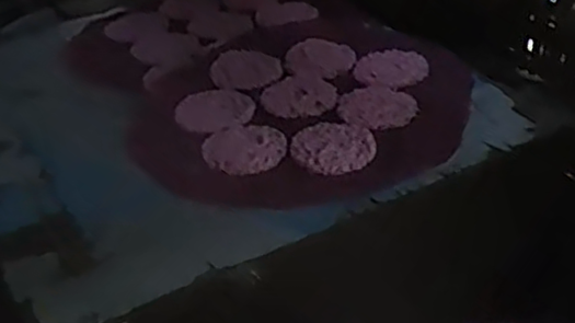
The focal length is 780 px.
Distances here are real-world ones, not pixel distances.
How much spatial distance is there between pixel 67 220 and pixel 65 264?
7.9cm

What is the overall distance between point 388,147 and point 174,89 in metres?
0.256

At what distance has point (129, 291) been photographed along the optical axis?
58.8 centimetres

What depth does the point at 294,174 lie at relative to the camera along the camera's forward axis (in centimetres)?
70.0

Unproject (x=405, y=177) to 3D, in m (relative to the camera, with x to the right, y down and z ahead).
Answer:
(0.104, 0.014, 0.678)

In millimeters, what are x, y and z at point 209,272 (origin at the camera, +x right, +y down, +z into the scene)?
(-59, 85, 594)

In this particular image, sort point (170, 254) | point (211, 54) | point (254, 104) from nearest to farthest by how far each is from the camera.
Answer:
point (170, 254)
point (254, 104)
point (211, 54)

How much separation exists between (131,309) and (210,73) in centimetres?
34.6

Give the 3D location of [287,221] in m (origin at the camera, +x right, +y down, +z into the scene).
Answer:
(0.000, 0.050, 0.640)

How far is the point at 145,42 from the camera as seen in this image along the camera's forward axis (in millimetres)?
995

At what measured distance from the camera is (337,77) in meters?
0.845

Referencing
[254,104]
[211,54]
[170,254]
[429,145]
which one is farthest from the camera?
[211,54]

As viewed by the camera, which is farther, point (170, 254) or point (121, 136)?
point (121, 136)

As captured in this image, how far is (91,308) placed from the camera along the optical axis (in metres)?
0.593

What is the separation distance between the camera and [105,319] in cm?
57.0

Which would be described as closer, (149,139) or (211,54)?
(149,139)

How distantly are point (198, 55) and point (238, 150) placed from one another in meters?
0.237

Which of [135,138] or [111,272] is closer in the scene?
[111,272]

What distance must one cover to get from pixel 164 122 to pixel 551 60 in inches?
20.52

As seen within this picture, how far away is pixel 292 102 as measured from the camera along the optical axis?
80.6 centimetres

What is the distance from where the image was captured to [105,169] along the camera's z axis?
76.0 centimetres

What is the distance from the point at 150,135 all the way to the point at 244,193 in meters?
0.131

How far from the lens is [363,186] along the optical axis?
676mm
